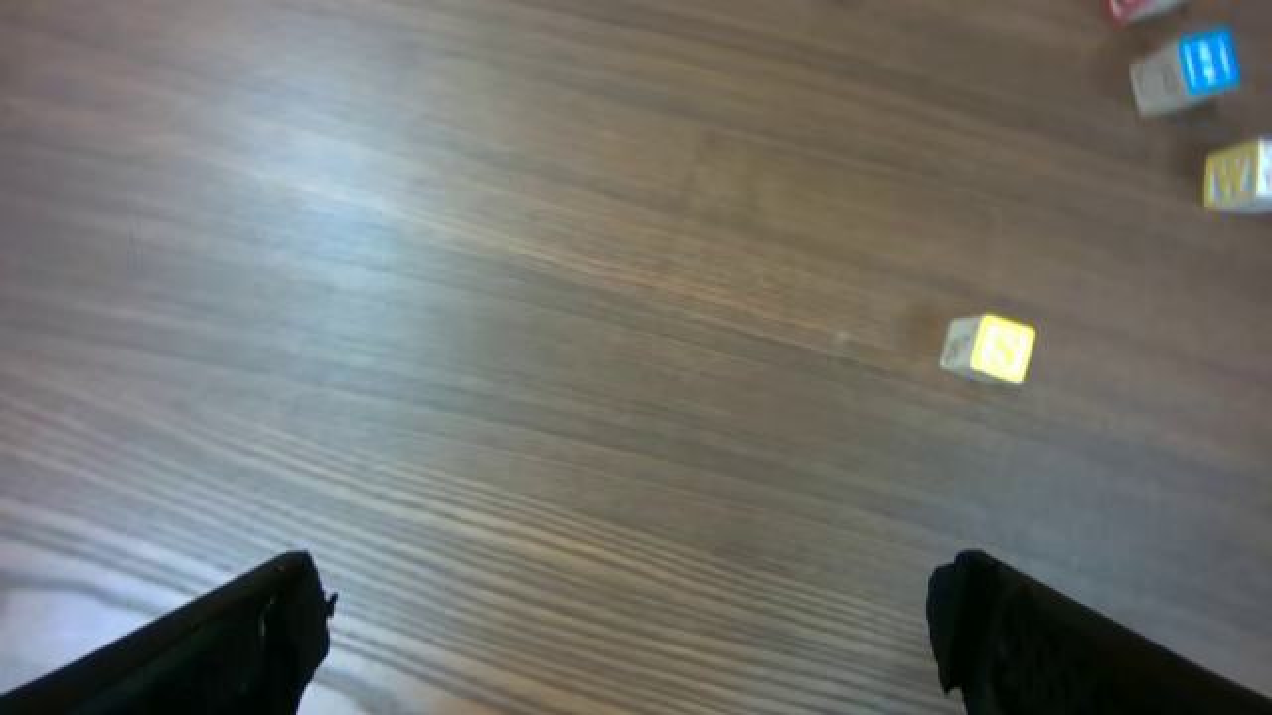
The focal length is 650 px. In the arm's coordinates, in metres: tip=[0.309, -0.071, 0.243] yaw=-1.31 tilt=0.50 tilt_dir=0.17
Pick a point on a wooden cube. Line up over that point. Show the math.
Wooden cube: pixel (1239, 167)
Where the gripper would land: (610, 443)
Error right in the picture ~ 0.343 m
Error up in the picture ~ 0.156 m
Picture right, in the arm's axes = (cos(yaw), sin(yaw)) = (cos(-1.31), sin(-1.31)) = (0.258, -0.966)
Picture up, in the arm's axes = (-sin(yaw), cos(yaw)) = (0.966, 0.258)
Move = error right * picture right + error up * picture up = 0.343 * (0.258, -0.966) + 0.156 * (0.966, 0.258) = (0.239, -0.291) m
Target = tip + move = (0.309, -0.071) + (0.239, -0.291) = (0.548, -0.362) m
Distance to move = sqrt(0.239**2 + (-0.291)**2) = 0.377 m
Lined up already (within 0.02 m)? 0.377 >= 0.02, so no
